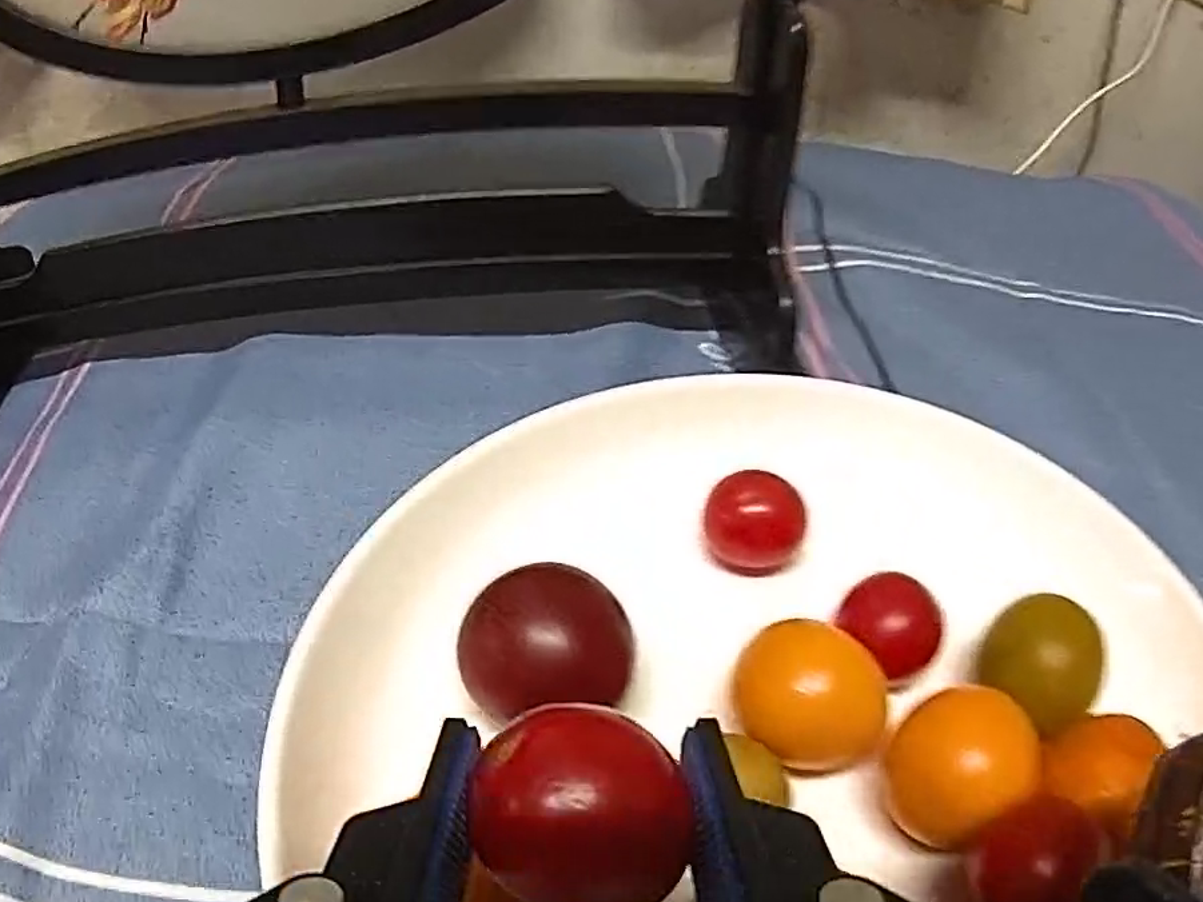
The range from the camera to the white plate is 24.3 cm.
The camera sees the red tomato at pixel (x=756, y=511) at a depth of 22.5 cm.
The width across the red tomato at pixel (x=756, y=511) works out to 2.9 cm.
